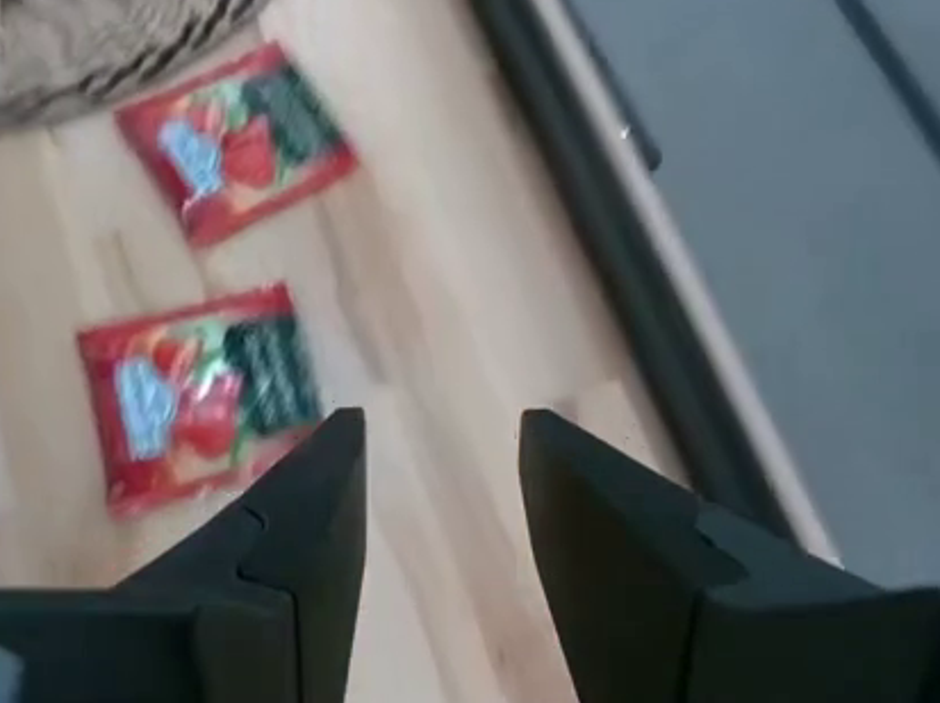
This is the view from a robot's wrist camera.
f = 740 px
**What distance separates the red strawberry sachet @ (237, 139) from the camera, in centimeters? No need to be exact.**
29

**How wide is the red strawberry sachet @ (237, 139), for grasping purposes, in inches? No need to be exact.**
3

